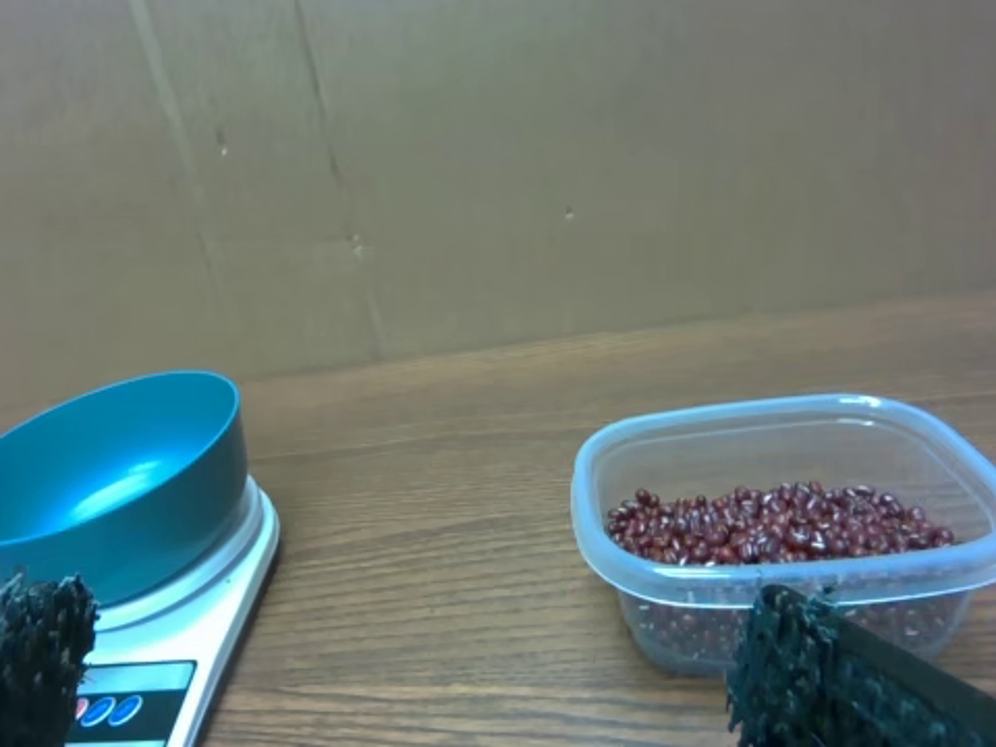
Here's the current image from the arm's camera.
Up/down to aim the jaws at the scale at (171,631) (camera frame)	Down.
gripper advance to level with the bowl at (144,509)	7.4 in.
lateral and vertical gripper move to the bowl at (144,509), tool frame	5.2 in to the left, 4.7 in down.
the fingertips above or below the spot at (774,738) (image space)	Above.
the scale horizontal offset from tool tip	5.1 in to the left.
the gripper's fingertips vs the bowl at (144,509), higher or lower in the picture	Lower.
